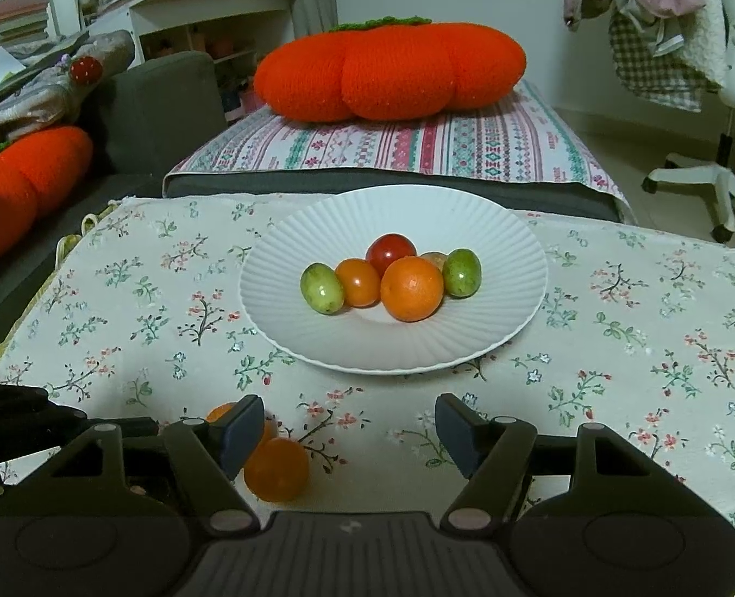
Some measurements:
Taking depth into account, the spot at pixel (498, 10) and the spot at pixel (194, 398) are 1827mm apart.
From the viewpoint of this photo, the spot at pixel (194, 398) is 240mm away.
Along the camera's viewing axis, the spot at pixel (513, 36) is 1396mm out.
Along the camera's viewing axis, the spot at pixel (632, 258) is 314mm out.
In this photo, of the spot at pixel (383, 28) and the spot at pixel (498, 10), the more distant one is the spot at pixel (498, 10).
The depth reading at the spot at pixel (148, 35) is 1004mm.
